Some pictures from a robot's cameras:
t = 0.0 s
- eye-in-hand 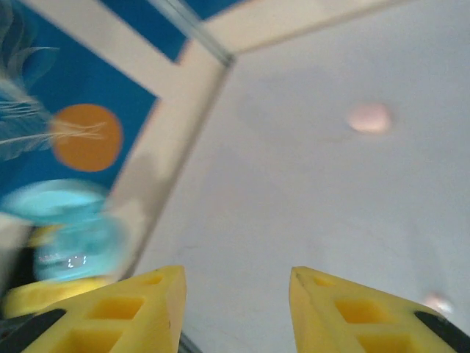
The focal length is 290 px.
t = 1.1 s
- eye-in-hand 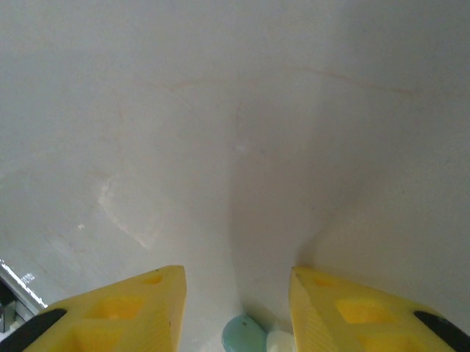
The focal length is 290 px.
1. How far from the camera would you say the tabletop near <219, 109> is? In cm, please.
About 8.4 cm.
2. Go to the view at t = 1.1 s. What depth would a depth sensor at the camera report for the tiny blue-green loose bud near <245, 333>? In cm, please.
About 10.4 cm.
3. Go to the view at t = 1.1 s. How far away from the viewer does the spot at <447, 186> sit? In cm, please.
About 6.4 cm.
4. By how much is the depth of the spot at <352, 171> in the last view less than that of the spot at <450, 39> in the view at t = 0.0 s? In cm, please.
35.2 cm.
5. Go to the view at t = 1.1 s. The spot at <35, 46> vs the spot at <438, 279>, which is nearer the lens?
The spot at <438, 279>.
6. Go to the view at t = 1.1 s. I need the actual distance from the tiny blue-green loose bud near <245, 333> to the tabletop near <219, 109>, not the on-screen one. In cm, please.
About 7.9 cm.
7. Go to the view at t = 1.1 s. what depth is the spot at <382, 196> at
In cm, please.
About 7.2 cm.
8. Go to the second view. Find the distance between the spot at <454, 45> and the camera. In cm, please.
About 5.5 cm.
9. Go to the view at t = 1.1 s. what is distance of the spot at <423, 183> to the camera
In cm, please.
About 6.6 cm.
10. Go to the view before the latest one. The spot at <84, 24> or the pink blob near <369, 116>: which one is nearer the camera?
The pink blob near <369, 116>.
